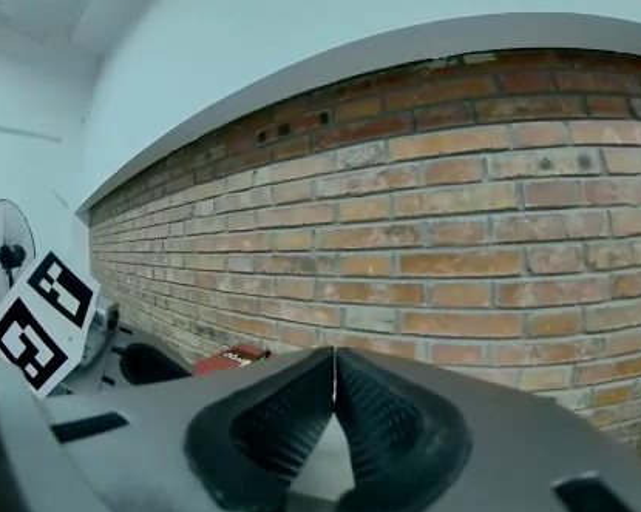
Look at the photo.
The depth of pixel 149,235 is thirty-seven inches.
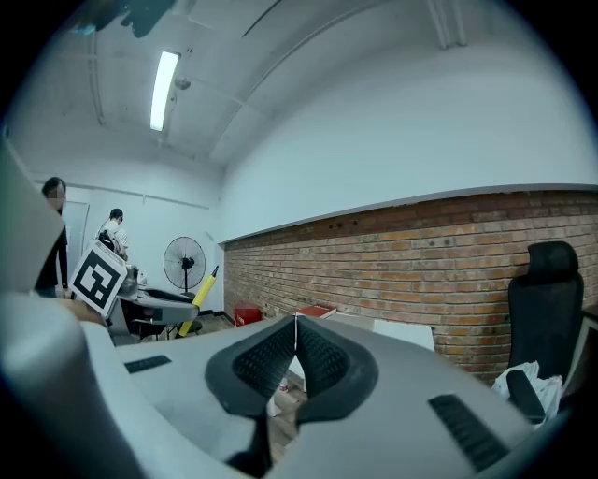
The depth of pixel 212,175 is ninety-eight inches.
